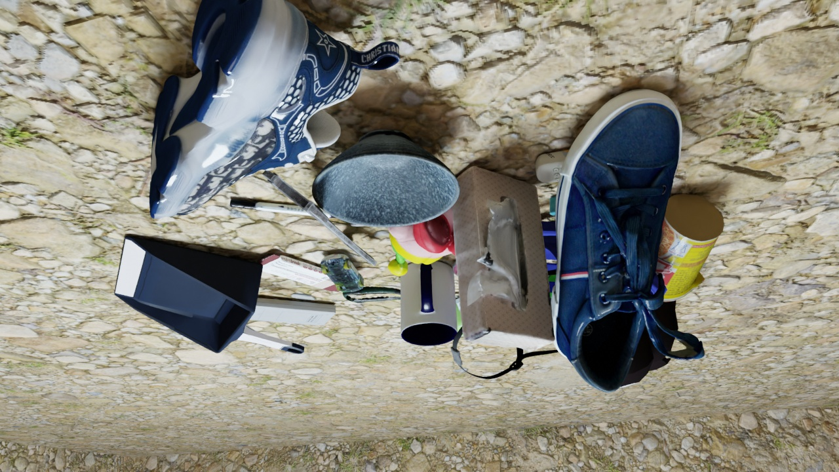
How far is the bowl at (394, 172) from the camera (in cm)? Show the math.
Opposite edges: (312, 185), (459, 185)
True span across the view ≈ 14.0 cm
Span in the image = 459 − 312 = 147 px
Focal length ≈ 600 px
Depth = focal length × true span / span in the image = 600 × 14.0 / 147 = 57.1 cm
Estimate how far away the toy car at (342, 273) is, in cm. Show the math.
Opposite edges: (329, 254), (354, 292)
True span across the view ≈ 6.3 cm
Span in the image = √((354 − 329)² + (292 − 254)²) = 45 px
Depth = focal length × true span / span in the image = 600 × 6.3 / 45 = 84.0 cm
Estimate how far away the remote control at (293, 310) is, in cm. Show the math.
Opposite edges: (255, 308), (334, 314)
True span across the view ≈ 13.1 cm
Span in the image = √((334 − 255)² + (314 − 308)²) = 79 px
Depth = focal length × true span / span in the image = 600 × 13.1 / 79 = 99.5 cm
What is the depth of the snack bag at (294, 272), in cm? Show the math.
Opposite edges: (261, 260), (334, 283)
True span across the view ≈ 10.9 cm
Span in the image = √((334 − 261)² + (283 − 260)²) = 77 px
Depth = focal length × true span / span in the image = 600 × 10.9 / 77 = 84.9 cm
